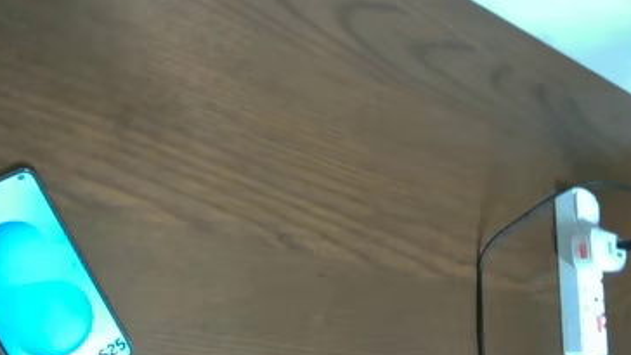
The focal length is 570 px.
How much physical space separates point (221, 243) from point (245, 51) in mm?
171

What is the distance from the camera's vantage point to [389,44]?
60.9cm

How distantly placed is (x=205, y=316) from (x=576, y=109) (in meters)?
0.63

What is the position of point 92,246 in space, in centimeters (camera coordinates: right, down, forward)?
(-15.5, 4.8, 37.6)

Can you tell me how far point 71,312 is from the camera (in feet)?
1.14

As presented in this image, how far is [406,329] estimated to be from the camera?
0.54 m

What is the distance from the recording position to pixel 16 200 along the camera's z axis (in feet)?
1.12

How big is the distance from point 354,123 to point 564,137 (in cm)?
37.5

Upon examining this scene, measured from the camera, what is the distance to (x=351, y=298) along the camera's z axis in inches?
19.90

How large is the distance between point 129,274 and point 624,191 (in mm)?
749

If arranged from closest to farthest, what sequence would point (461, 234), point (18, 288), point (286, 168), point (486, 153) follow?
point (18, 288), point (286, 168), point (461, 234), point (486, 153)

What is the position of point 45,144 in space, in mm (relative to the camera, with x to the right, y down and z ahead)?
(-185, -23, 371)

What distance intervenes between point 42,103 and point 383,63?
346 mm

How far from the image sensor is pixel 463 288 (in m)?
0.60

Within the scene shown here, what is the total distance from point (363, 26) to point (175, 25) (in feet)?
0.70

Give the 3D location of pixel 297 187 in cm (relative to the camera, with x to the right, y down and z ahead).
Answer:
(-1.7, 0.9, 49.4)

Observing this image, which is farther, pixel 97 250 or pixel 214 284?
pixel 214 284

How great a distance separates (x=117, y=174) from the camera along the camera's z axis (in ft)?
1.30

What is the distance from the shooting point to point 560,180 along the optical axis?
0.76m

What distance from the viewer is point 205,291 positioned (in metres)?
0.42

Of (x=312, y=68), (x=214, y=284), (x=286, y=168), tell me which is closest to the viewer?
(x=214, y=284)

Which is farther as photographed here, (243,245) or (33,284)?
(243,245)
